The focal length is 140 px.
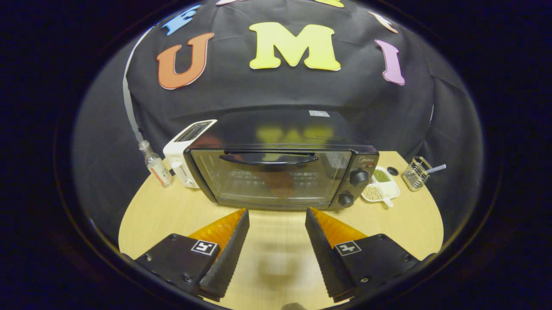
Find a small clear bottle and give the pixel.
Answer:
[157,165]

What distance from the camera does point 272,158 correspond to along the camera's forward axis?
19.7 centimetres

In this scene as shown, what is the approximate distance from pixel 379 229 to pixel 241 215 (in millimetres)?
325

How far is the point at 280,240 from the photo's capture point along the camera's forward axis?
0.779 feet

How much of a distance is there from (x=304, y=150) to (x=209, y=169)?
6.71 inches

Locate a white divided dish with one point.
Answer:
(383,186)

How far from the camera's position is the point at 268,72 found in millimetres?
429

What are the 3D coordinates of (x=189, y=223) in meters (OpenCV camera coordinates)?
(-0.229, 0.194, 0.253)

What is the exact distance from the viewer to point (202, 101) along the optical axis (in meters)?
0.462

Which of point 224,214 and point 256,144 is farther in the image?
point 224,214

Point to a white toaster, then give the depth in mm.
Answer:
(175,150), 271 mm

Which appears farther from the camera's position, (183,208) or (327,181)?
(183,208)

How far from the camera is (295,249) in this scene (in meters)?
0.214

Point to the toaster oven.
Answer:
[280, 172]

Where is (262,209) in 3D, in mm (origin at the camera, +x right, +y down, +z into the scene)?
(-42, 147, 313)

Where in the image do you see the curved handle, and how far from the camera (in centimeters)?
[268, 159], 19.7 centimeters

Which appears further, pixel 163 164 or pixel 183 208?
pixel 163 164

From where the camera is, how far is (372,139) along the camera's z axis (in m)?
0.584

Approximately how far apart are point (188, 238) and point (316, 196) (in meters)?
0.240

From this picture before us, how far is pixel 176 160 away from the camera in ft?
0.921

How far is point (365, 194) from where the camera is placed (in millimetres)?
313

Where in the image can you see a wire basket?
(415, 174)

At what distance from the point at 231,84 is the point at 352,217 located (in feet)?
2.073
